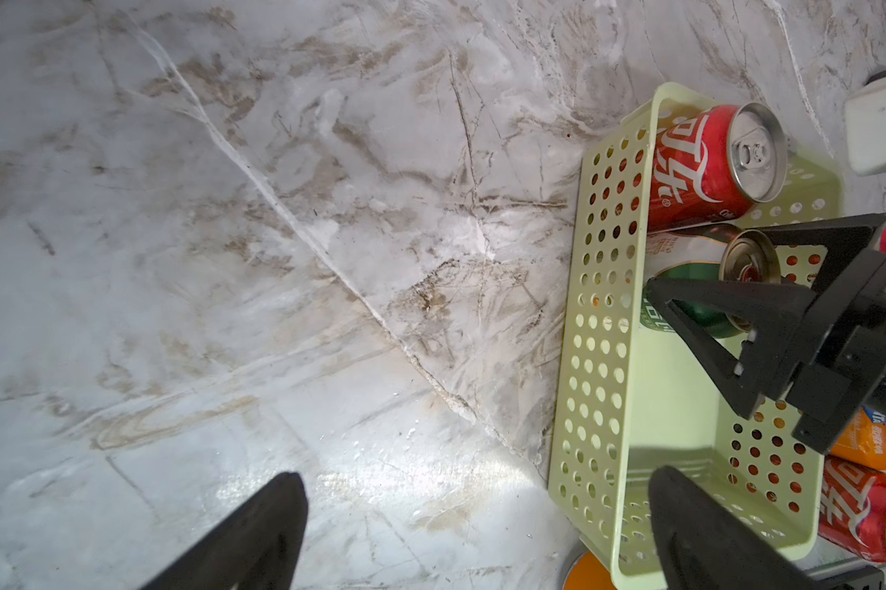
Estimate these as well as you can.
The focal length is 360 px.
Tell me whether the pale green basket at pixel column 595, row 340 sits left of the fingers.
No
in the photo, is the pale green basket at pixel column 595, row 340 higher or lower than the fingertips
In the photo, the pale green basket at pixel column 595, row 340 appears higher than the fingertips.
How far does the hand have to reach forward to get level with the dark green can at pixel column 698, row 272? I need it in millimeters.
About 123 mm along the axis.
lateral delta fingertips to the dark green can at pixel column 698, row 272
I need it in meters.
0.13 m right, more or less.
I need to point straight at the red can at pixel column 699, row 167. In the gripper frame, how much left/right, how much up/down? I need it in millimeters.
Move 126 mm right and 53 mm up.
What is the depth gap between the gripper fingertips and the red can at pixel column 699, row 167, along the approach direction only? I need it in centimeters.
Roughly 15 cm ahead of the tips.
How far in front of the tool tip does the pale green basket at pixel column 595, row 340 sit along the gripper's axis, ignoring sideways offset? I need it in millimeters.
Approximately 139 mm.
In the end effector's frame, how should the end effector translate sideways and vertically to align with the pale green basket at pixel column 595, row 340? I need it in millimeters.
Shift 81 mm right and 53 mm down.
